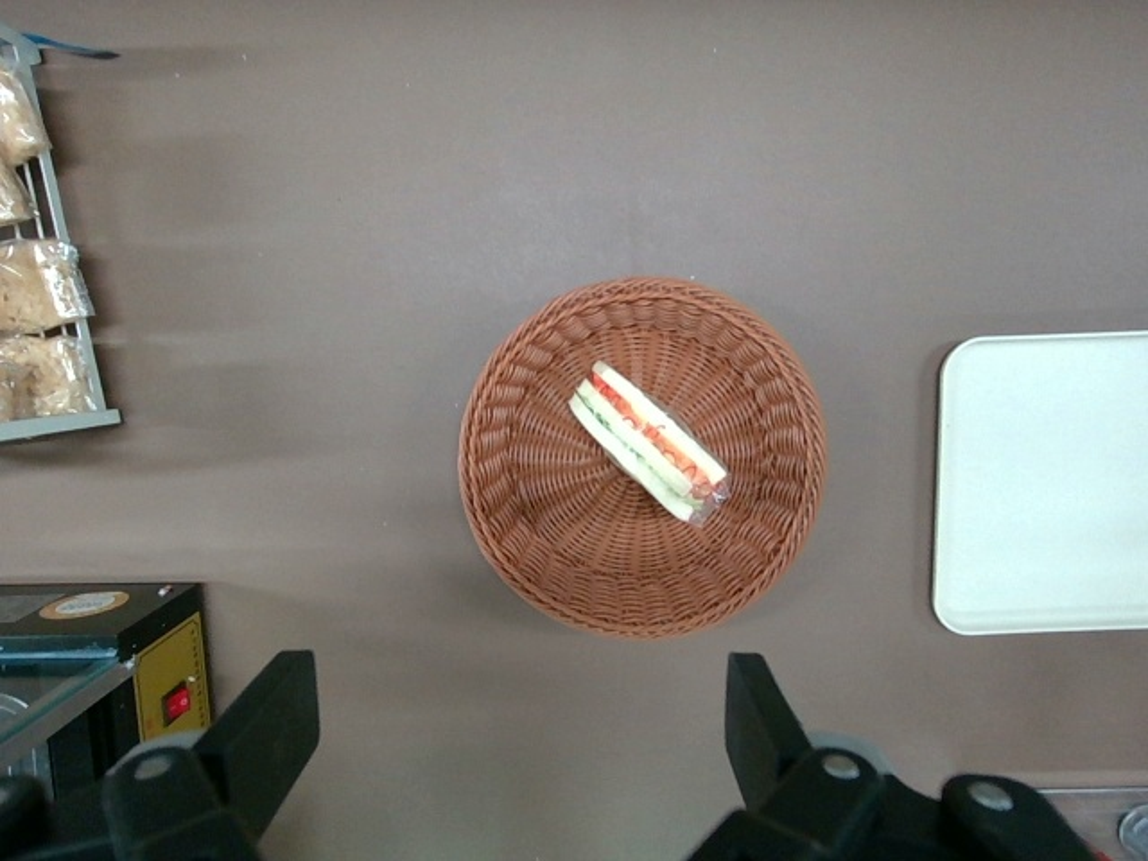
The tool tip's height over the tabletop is 44.8 centimeters.
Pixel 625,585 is 2.0 centimeters above the tabletop.
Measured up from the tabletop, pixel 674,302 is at 5.0 centimeters.
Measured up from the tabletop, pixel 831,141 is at 0.0 centimeters.
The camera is 60.3 centimeters above the tabletop.
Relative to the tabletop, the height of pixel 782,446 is 3.2 centimeters.
